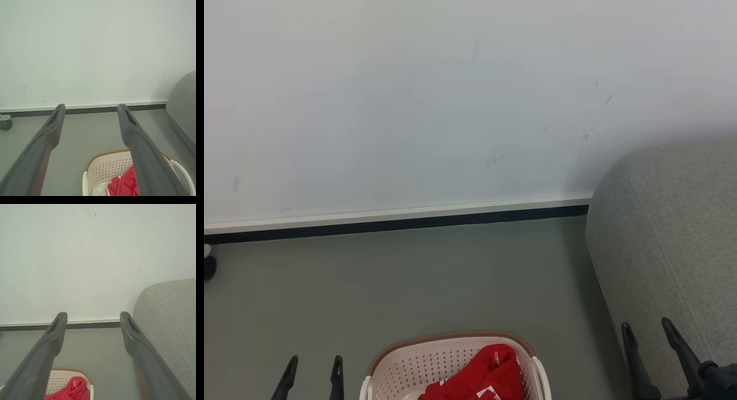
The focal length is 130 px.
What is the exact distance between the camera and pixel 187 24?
2.090 ft

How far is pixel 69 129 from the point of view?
27.47 inches

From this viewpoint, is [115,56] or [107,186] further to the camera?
[115,56]

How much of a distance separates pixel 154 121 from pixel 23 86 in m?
0.75

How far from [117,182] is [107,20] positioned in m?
0.63

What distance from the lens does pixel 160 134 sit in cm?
70.3

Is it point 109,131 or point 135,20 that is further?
point 109,131

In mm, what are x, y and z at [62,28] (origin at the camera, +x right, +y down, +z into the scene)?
(-148, -296, 562)

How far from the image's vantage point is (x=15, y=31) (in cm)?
53.6

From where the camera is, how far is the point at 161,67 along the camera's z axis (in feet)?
2.41

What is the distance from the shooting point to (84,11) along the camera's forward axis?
54.5cm

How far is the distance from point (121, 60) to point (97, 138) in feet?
1.34

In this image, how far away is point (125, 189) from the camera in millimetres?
409

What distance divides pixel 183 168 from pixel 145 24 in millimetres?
586

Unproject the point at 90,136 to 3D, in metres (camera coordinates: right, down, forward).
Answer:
(-0.039, 0.198, 0.669)

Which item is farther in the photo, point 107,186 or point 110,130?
point 110,130

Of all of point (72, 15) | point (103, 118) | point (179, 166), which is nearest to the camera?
point (179, 166)

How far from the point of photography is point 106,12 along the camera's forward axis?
22.04 inches

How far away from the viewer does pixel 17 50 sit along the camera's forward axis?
575mm

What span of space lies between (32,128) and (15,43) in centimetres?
42.2

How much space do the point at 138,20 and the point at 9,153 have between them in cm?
82.2

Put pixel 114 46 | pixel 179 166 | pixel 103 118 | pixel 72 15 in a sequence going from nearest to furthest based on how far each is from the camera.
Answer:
1. pixel 179 166
2. pixel 72 15
3. pixel 114 46
4. pixel 103 118

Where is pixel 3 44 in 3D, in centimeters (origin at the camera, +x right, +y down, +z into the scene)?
(-41.0, -23.3, 55.2)
